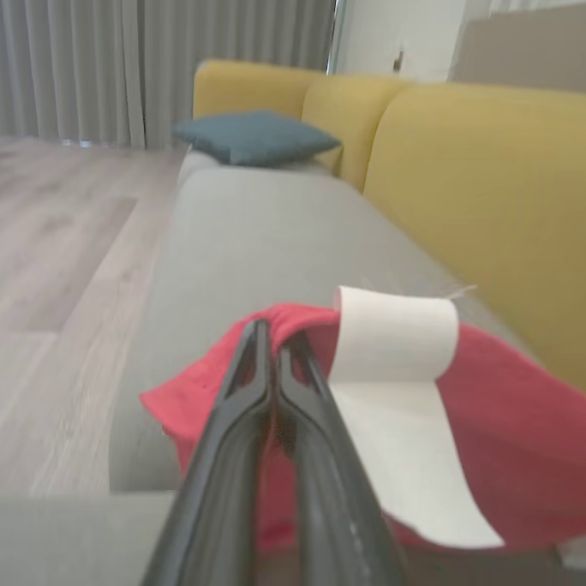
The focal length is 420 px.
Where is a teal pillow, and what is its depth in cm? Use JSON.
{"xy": [250, 139], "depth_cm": 142.7}
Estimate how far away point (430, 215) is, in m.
0.975
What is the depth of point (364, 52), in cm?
238.4
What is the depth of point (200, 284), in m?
0.614
